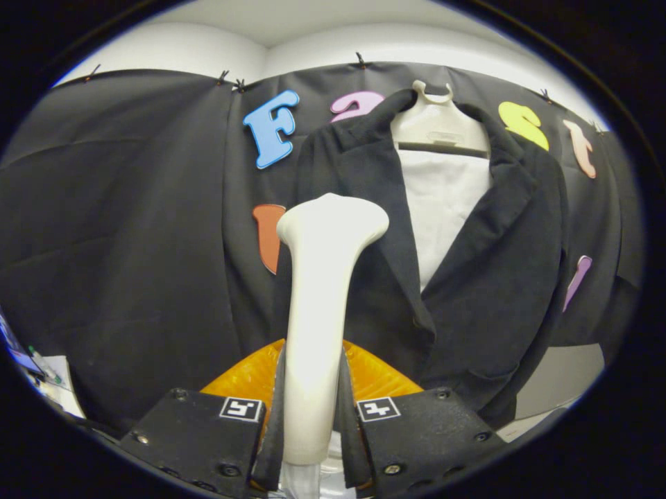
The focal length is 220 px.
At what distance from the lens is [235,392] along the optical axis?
6.5 cm

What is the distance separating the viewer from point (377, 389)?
0.074 meters

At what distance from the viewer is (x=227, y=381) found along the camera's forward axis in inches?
2.85

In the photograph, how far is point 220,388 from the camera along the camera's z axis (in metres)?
0.066

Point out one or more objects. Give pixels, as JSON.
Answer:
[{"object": "black cloth wall", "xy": [107, 229]}, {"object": "black jacket", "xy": [489, 277]}, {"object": "cream garment steamer", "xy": [320, 305]}, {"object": "pale hanger", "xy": [438, 122]}]
